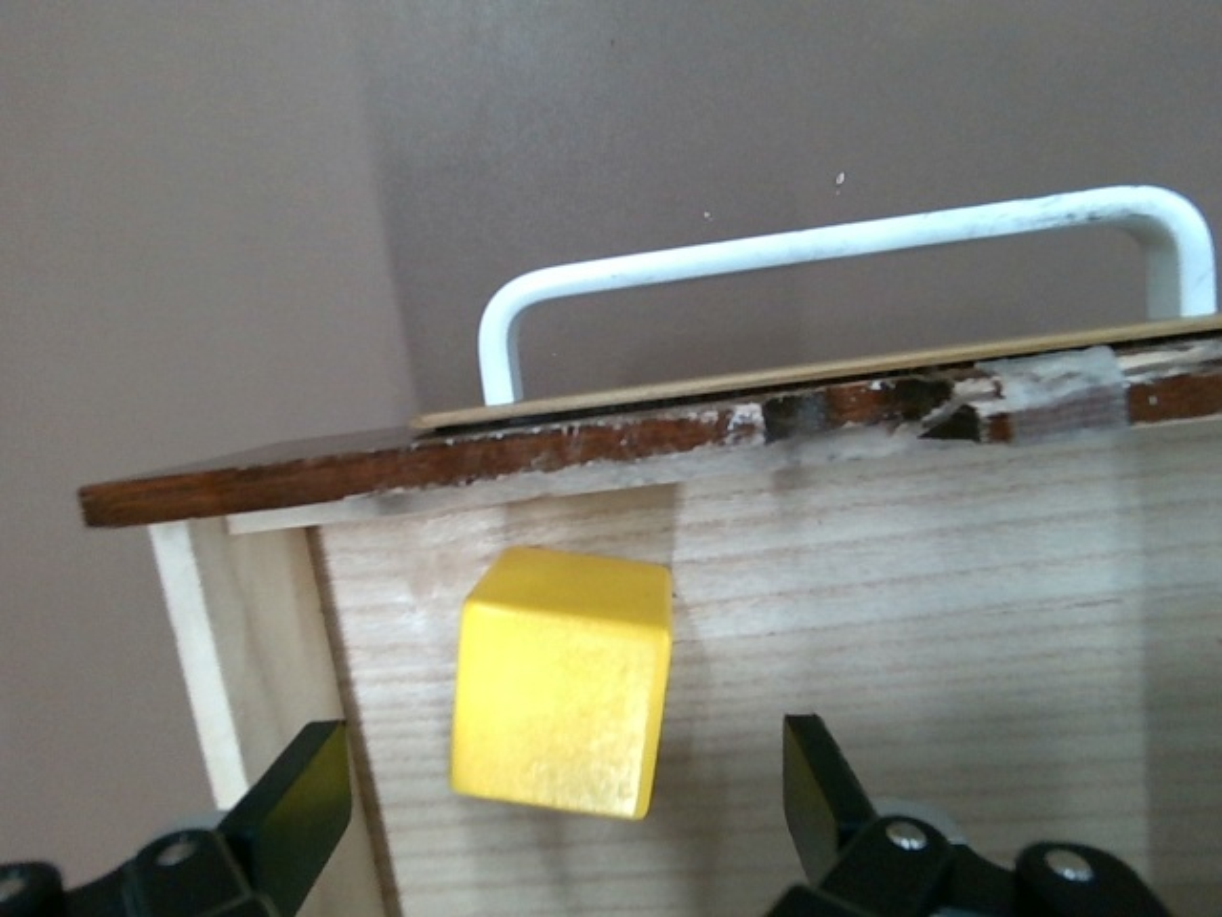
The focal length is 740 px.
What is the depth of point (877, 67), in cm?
28.7
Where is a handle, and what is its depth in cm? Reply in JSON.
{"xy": [1169, 228], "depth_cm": 16.1}
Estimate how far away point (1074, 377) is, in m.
0.134
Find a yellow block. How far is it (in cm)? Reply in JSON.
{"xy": [566, 631], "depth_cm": 16.9}
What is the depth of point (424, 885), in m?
0.241
